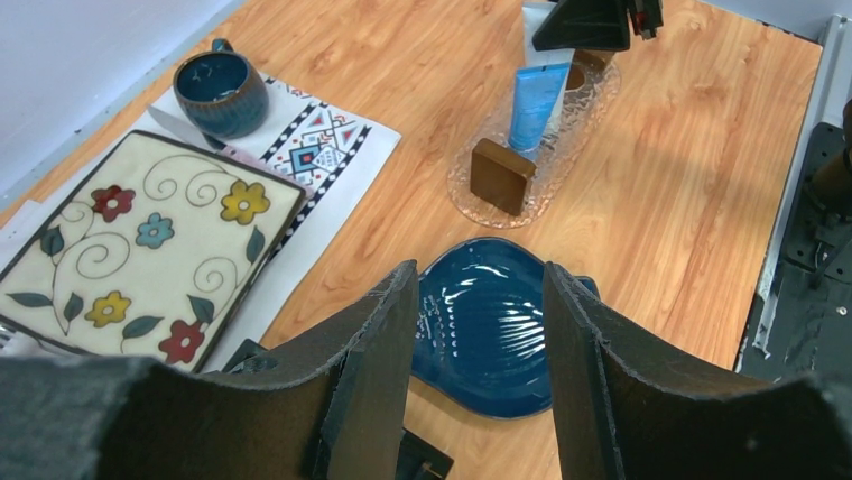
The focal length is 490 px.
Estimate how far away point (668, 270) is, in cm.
48.7
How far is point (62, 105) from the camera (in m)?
0.52
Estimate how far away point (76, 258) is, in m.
0.45
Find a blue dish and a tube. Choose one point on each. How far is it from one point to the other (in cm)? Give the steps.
Blue dish: pixel (480, 359), depth ≈ 42.1 cm
Tube: pixel (539, 81), depth ≈ 39.1 cm
Offset in the image plane ≈ 23.8 cm
Depth offset = 42.1 - 39.1 = 3.0 cm
Straight-line distance = √(offset in the image plane² + depth offset²) = √(23.8² + 3.0²) = 24.0 cm
